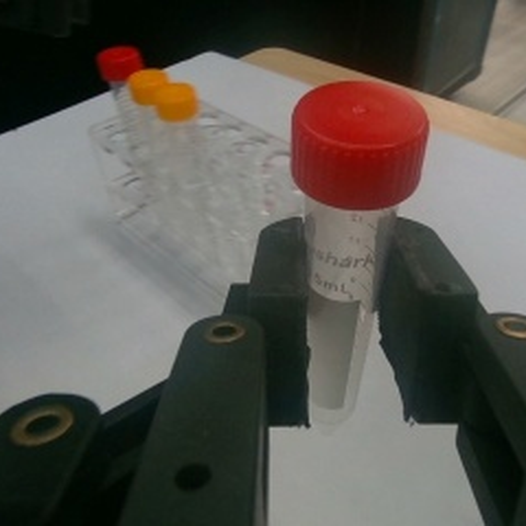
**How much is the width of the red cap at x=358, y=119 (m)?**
0.019

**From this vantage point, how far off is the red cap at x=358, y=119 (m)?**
0.070

